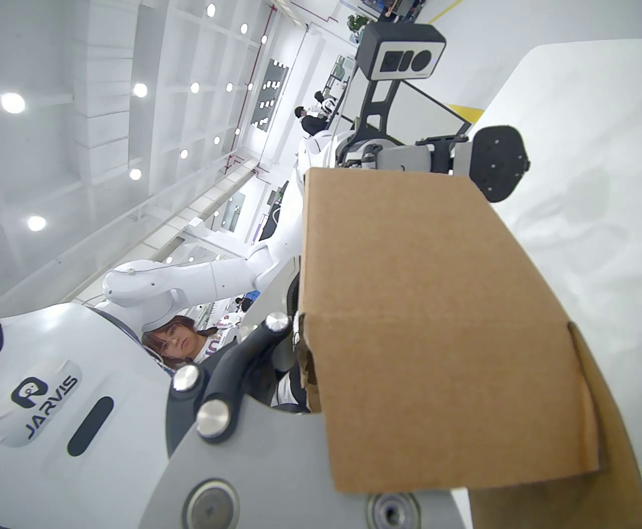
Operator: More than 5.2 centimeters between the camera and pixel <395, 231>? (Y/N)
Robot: Y.
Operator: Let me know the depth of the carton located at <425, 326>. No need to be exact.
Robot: 6 centimeters.
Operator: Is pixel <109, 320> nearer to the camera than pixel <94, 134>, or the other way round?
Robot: Pixel <109, 320>.
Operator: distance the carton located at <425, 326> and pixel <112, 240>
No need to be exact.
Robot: 603 centimeters.
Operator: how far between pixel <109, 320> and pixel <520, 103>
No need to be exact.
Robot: 74 centimeters.
